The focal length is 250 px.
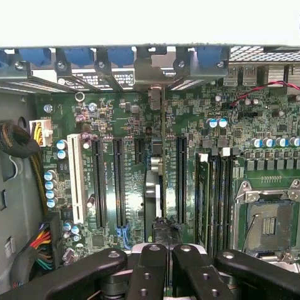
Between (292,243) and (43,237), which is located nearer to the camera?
(43,237)

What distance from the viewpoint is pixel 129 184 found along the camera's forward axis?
9.71 inches

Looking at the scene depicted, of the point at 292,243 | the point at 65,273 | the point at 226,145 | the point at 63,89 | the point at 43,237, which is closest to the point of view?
the point at 65,273

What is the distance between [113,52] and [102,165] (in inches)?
5.65

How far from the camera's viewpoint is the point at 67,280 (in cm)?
8.2

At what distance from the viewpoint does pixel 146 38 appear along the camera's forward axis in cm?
8.5

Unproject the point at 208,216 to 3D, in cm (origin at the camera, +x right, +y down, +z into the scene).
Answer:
(6.1, 6.9, 25.4)

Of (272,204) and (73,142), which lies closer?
(73,142)

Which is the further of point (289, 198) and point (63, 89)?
point (289, 198)

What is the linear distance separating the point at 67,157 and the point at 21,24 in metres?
0.167

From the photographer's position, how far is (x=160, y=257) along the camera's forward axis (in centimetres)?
10.1

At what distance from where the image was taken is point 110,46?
87mm

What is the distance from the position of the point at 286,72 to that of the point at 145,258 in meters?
0.199

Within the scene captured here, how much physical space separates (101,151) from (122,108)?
46 millimetres

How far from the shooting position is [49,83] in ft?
0.508

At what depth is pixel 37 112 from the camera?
0.766 feet

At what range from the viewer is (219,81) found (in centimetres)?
22.8

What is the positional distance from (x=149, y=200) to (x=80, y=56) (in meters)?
0.111

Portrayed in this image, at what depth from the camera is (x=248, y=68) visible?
0.218 meters

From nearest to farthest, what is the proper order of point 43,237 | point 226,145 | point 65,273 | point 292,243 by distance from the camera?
1. point 65,273
2. point 43,237
3. point 226,145
4. point 292,243

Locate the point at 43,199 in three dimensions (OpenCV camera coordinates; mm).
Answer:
(-106, 49, 246)

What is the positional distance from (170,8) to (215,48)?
0.037 m

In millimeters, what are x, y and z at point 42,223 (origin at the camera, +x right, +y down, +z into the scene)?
(-99, 68, 226)
